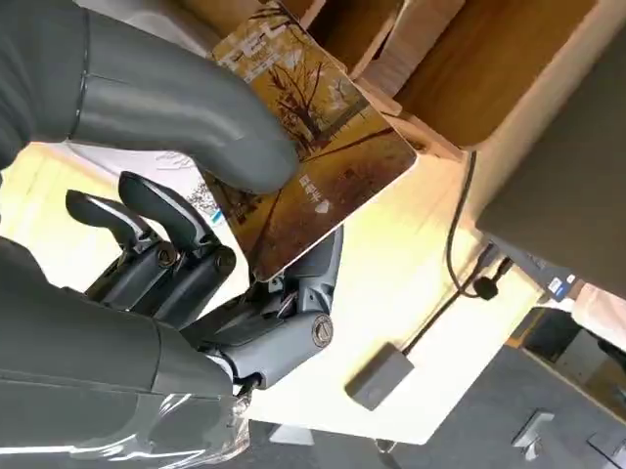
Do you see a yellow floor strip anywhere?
No.
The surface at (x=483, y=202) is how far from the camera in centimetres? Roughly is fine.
42 centimetres.
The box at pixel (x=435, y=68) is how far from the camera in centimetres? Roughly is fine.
21 centimetres.
